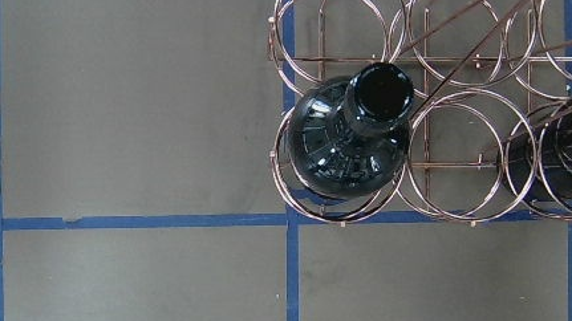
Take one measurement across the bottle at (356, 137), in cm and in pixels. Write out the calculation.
Actual span: about 6.7 cm
Opposite edges: (335, 78), (376, 189)
Apparent span = sqrt((376 - 335)^2 + (189 - 78)^2) = 118 px
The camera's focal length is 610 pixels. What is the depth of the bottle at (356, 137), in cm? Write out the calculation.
Depth = focal length * actual span / apparent span = 610 * 6.7 / 118 = 34.6 cm
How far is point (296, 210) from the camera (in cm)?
51.3
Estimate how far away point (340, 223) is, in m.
0.47
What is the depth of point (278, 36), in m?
0.49
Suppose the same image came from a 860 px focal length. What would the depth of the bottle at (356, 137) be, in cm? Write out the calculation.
Depth = focal length * actual span / apparent span = 860 * 6.7 / 118 = 48.8 cm
